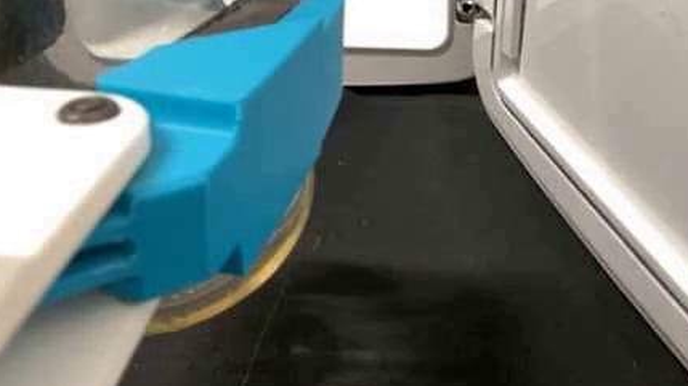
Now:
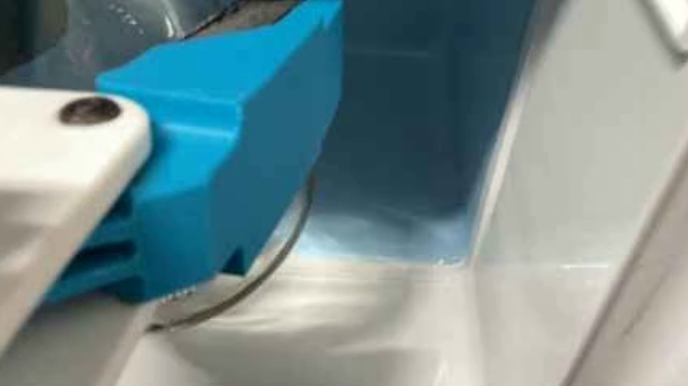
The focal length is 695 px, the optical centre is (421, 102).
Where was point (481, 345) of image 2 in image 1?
out of view
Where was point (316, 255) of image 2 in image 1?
out of view
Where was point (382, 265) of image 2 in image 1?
out of view
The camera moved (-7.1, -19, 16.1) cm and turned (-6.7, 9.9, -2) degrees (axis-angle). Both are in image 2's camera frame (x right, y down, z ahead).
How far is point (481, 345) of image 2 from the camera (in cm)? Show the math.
In image 1: out of view, so can't triangulate
Estimated depth ≈ 23.1 cm
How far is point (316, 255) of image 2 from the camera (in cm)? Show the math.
In image 1: out of view, so can't triangulate
Estimated depth ≈ 26.1 cm
